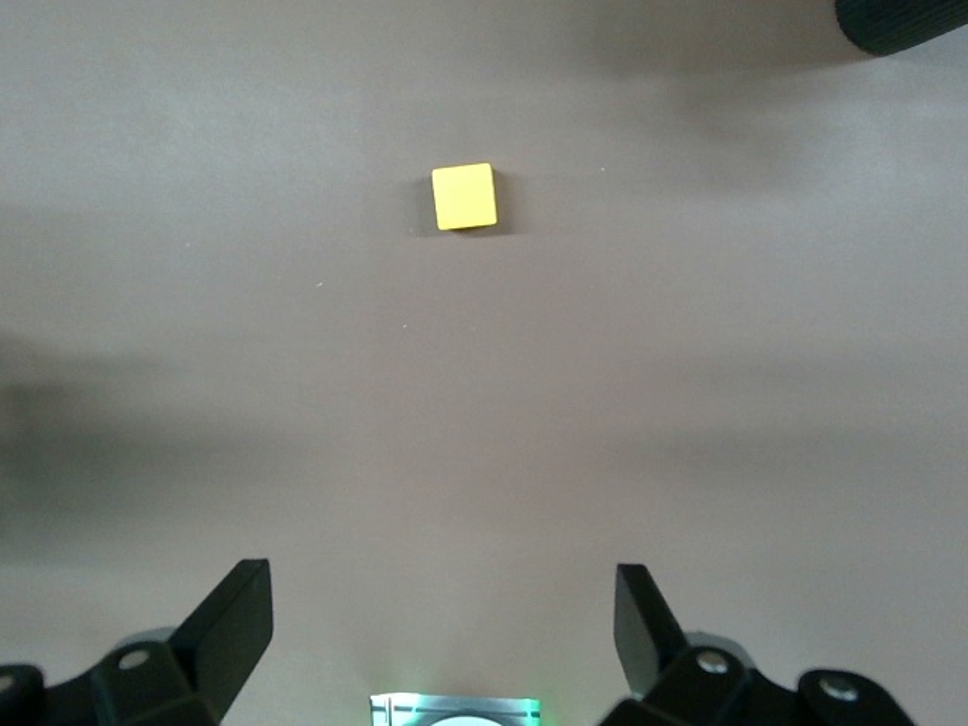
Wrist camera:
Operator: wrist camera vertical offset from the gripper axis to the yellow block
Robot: Moving 15.6 cm up aligns it.
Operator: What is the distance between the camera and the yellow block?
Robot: 49.1 cm.
